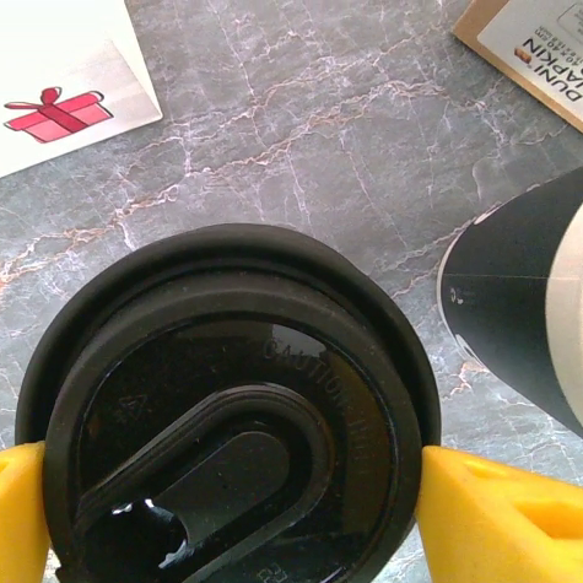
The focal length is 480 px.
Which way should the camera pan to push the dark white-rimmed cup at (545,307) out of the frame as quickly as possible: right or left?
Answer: left
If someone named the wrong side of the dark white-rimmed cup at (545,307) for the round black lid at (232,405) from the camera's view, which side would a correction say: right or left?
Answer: left
